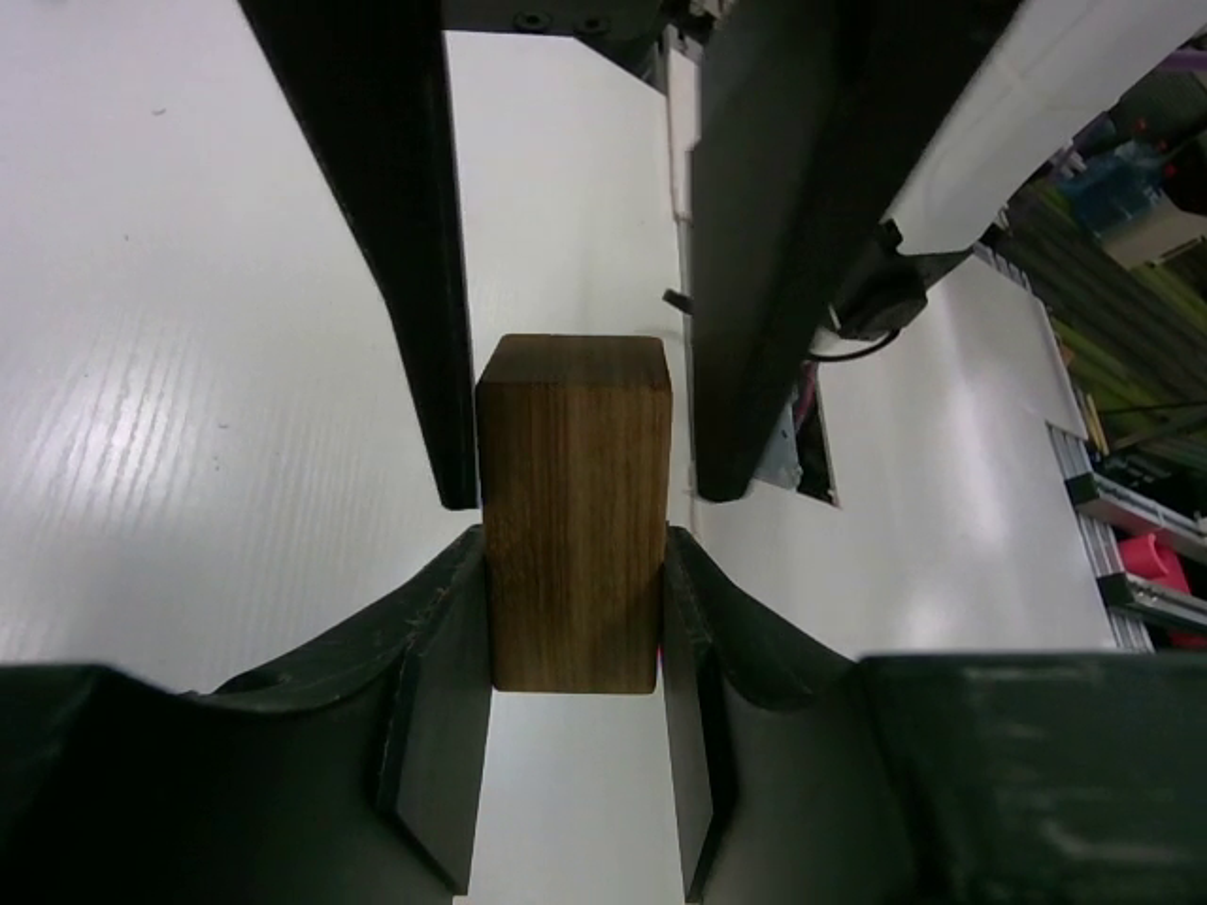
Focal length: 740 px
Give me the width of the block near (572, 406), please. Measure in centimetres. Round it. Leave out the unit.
3
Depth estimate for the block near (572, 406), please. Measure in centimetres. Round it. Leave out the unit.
11
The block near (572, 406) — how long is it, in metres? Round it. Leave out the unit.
0.06
